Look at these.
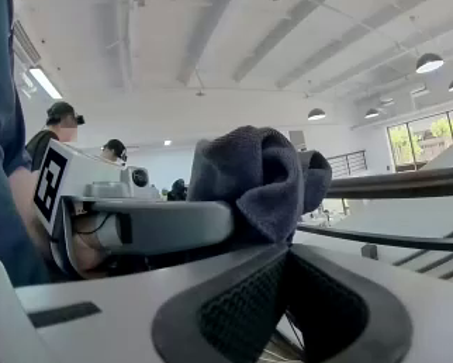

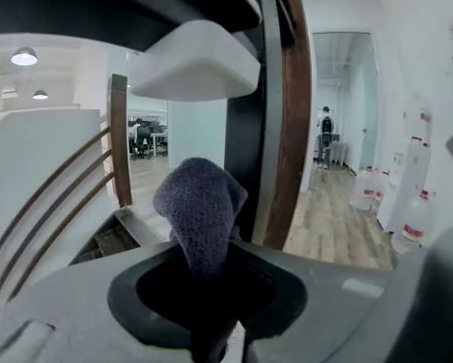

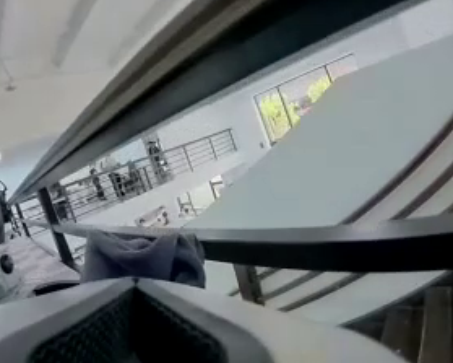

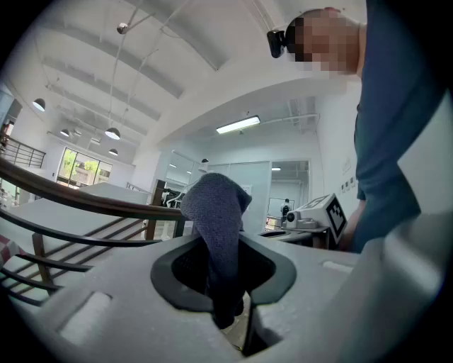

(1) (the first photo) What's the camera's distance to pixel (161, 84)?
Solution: Around 5.37 metres.
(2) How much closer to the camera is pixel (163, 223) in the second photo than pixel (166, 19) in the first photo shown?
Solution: 1.95 metres.
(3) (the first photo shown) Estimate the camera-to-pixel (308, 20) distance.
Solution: Around 3.14 metres.
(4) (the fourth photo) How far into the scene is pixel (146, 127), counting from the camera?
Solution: Around 3.91 metres.
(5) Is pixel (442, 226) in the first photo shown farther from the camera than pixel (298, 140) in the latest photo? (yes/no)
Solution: No.
